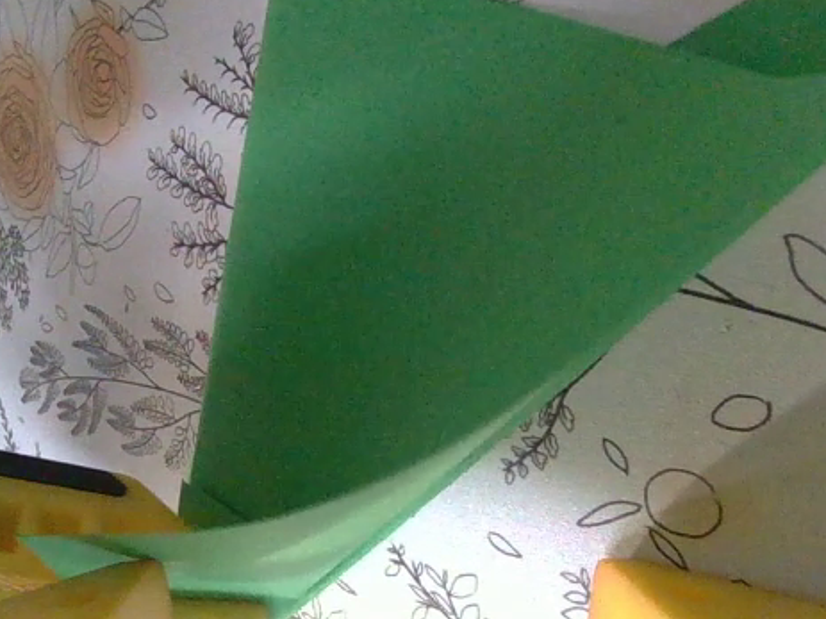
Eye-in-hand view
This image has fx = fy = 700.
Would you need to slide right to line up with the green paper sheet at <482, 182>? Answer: Yes.
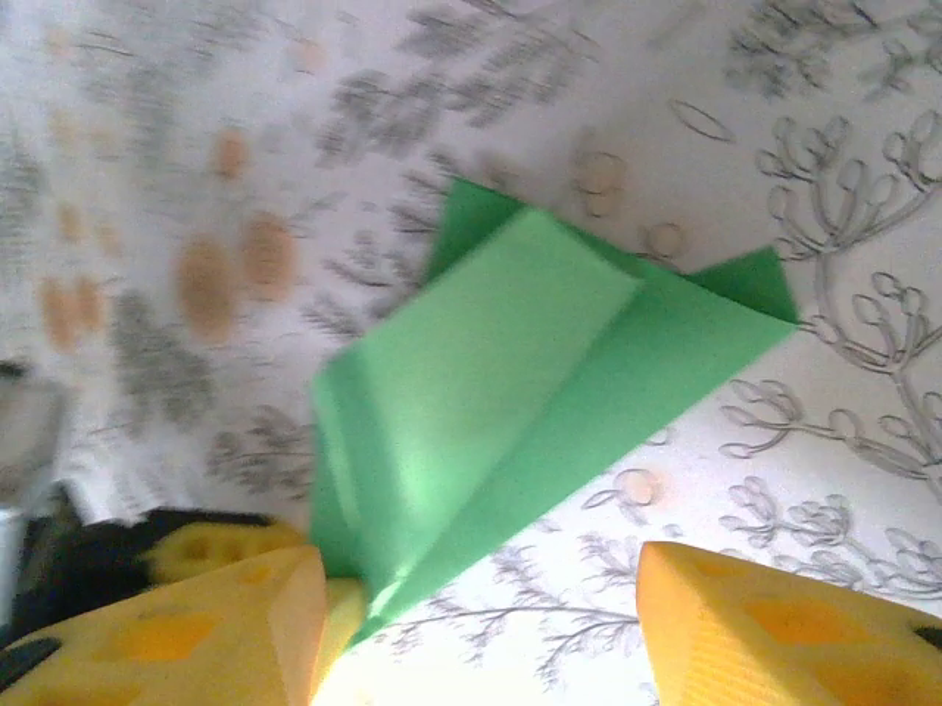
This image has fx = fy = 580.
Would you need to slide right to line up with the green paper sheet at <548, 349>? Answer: Yes.
